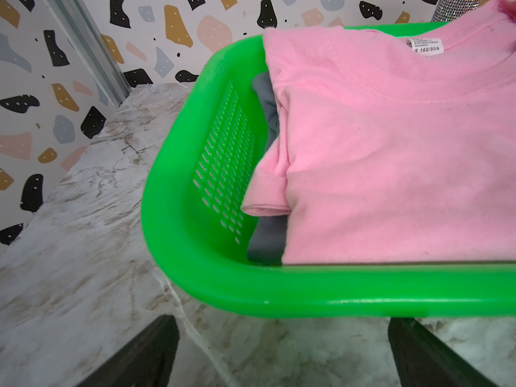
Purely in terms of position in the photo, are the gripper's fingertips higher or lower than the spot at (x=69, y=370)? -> The gripper's fingertips are higher in the photo.
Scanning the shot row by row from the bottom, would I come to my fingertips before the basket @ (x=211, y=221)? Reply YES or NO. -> YES.
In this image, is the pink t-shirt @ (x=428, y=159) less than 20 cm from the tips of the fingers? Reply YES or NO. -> YES
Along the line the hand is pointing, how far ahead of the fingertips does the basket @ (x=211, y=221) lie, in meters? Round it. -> 0.06 m in the pointing direction.
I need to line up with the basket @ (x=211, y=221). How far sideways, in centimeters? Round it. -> Approximately 5 cm to the left.
